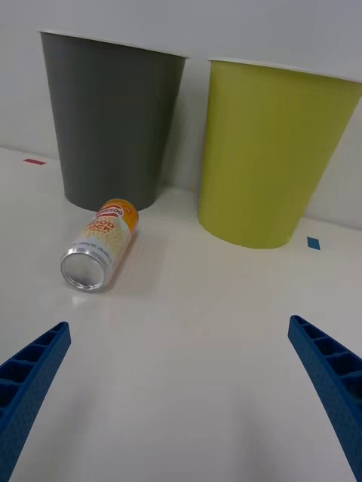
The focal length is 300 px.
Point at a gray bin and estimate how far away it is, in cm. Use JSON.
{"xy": [112, 119], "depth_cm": 38.2}
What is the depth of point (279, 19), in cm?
42.2
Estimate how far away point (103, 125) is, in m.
0.39
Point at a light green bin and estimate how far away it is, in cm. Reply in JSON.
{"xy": [265, 146], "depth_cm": 35.1}
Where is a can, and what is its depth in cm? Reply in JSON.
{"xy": [97, 253], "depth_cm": 28.7}
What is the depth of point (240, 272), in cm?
37.8
